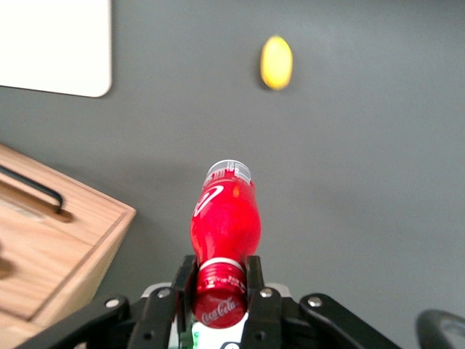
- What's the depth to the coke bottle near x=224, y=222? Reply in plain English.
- Maybe 0.166 m.
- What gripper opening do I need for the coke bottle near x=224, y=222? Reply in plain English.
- It's about 0.041 m across.
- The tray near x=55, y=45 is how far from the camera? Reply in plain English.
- It's about 0.492 m away.
